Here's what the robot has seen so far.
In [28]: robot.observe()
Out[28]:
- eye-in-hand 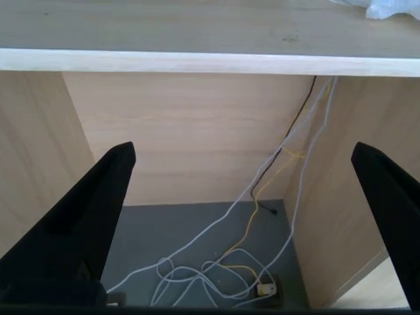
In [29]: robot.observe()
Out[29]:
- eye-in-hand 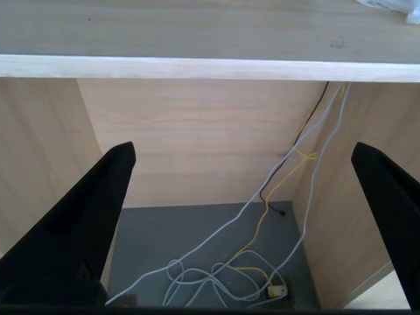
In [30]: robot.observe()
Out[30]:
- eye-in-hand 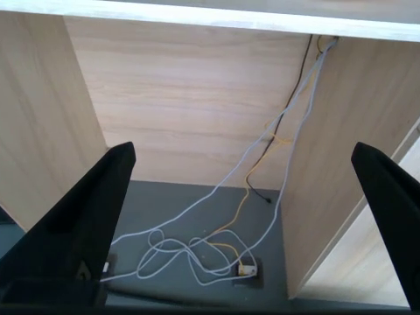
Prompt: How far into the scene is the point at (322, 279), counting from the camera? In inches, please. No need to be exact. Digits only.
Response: 31

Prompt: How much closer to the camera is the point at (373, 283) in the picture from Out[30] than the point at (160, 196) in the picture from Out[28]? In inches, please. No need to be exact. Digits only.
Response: 16

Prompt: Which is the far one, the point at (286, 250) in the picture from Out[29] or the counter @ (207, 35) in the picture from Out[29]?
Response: point at (286, 250) in the picture from Out[29]

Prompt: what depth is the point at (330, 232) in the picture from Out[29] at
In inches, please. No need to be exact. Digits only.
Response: 36

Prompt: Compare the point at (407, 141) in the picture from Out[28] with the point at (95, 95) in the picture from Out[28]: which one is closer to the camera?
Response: point at (407, 141) in the picture from Out[28]

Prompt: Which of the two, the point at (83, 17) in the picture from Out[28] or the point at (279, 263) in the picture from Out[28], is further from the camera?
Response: point at (279, 263) in the picture from Out[28]

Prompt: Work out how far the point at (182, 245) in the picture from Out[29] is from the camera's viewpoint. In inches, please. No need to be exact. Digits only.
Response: 44

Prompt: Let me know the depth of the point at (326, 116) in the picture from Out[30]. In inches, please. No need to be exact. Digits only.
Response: 30

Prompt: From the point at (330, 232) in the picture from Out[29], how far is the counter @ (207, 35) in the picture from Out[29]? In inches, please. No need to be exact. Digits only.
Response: 34

